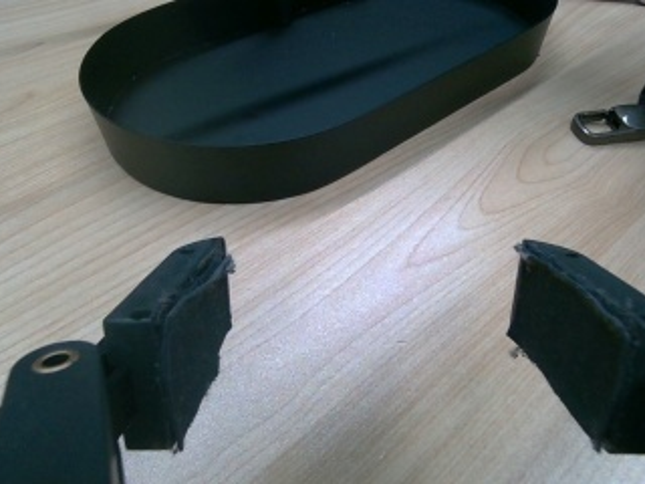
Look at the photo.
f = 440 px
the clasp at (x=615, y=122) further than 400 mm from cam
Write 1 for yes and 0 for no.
0
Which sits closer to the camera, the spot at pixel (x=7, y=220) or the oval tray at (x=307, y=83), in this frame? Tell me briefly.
Going with the spot at pixel (x=7, y=220).
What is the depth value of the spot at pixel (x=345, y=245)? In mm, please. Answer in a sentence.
The spot at pixel (x=345, y=245) sits about 176 mm away.
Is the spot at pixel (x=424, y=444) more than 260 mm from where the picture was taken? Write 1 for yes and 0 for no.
0
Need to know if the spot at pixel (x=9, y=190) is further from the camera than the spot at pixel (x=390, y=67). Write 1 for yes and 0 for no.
0
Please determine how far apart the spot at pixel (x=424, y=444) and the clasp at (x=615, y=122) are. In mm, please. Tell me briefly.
193 mm or so.
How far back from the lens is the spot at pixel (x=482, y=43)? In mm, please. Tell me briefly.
Roughly 285 mm.
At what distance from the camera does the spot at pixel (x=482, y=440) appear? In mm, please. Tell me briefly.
128 mm or so.
